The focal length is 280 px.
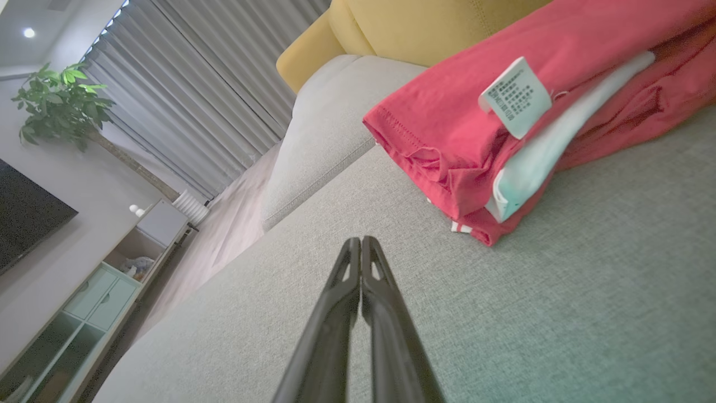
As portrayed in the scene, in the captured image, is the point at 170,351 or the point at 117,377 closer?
the point at 170,351

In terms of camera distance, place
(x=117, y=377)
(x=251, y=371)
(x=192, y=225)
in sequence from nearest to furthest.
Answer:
(x=251, y=371)
(x=117, y=377)
(x=192, y=225)

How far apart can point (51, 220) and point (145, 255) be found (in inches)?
27.85

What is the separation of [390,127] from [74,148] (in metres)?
3.814

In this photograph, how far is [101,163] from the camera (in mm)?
2806

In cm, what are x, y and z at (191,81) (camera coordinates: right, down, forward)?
(-195.2, -166.3, 316.7)

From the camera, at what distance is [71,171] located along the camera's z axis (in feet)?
8.148

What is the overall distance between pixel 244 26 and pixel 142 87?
1.401m

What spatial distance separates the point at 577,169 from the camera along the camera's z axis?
0.162m

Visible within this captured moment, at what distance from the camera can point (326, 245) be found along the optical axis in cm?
27.3

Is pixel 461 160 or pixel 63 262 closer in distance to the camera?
pixel 461 160

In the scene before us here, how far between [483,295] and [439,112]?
12.4 cm

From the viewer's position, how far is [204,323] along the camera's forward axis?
339 mm

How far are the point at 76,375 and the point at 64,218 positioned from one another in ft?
4.302

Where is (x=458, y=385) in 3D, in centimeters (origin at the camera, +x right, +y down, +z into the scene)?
(4.8, 7.8, 13.0)

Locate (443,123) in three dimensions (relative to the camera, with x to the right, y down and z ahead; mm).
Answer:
(59, -69, 190)

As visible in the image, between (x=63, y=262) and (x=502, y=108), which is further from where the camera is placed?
(x=63, y=262)

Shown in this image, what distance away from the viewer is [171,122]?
11.013 feet

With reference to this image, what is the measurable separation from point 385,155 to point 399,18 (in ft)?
2.029

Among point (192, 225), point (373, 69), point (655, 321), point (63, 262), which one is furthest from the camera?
point (192, 225)

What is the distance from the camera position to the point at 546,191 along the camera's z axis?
0.545ft

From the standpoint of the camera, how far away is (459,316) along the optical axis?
150 millimetres

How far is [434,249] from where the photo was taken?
0.187 m
